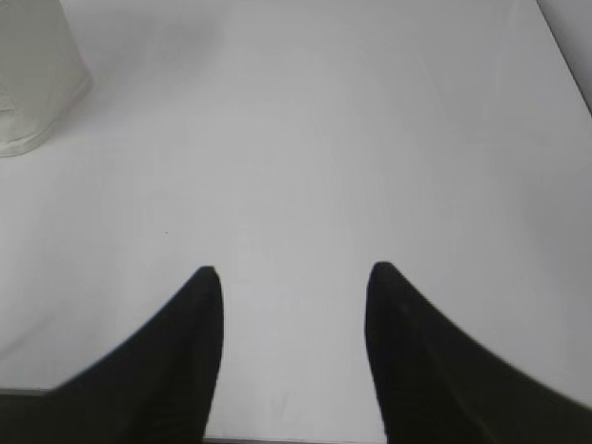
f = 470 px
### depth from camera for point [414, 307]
3.7 inches from the camera.

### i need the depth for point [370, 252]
Depth: 13.9 inches.

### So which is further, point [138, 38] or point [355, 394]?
I'd go with point [138, 38].

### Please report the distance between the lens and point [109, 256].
I'd estimate 14.2 inches.

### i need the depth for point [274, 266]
Close to 13.8 inches.

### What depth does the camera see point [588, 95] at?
18.4 inches, roughly.

